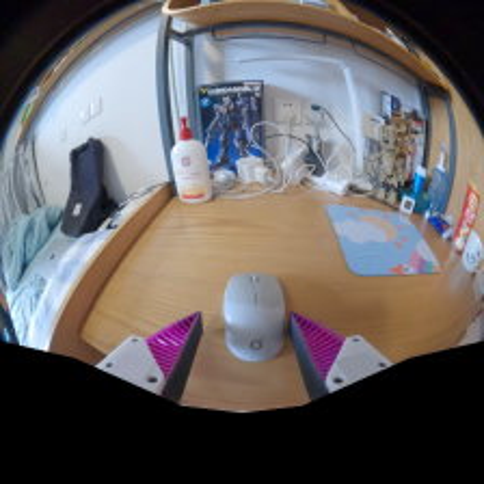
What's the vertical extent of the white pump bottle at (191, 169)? It stands 0.159 m high.
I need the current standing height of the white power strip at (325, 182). Its top is 0.040 m up.
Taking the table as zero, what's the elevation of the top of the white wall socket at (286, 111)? Its top is 0.239 m up.
